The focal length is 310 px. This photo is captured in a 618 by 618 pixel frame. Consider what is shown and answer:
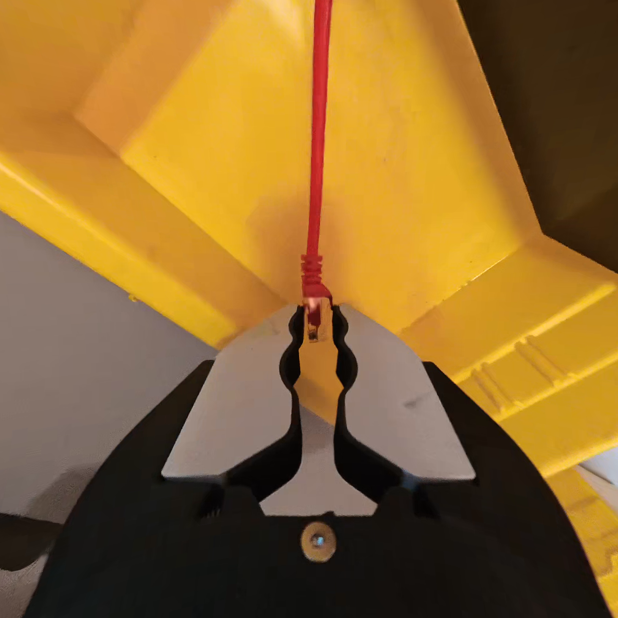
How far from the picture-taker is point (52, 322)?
173 millimetres

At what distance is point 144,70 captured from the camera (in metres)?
0.12

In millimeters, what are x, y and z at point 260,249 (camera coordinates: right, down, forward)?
(-24, -29, 159)

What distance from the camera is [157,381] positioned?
0.20 m

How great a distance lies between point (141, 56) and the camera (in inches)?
4.70

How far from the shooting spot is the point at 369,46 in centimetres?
12.1

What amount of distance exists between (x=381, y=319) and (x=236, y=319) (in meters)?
0.10

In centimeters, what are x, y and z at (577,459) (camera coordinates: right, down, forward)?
(10.0, 5.7, 10.7)

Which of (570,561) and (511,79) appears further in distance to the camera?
(511,79)

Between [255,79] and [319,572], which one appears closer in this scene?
[319,572]

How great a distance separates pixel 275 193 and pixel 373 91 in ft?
0.18

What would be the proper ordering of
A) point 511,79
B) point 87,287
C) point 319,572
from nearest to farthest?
1. point 319,572
2. point 511,79
3. point 87,287

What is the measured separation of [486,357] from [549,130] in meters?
0.10

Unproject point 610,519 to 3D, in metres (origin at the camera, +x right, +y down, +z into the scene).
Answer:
(0.274, 0.193, 0.256)

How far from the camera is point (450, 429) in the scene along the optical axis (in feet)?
0.23

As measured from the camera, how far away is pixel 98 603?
41 mm

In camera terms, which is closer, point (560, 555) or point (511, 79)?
point (560, 555)

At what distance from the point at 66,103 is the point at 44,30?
32 mm

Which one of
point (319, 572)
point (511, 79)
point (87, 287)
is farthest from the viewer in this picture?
point (87, 287)

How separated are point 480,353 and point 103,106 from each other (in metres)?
0.20

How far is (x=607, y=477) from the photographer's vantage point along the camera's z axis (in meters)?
0.37

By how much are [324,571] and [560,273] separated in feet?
0.56

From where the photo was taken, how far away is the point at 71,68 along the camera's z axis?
0.11 m
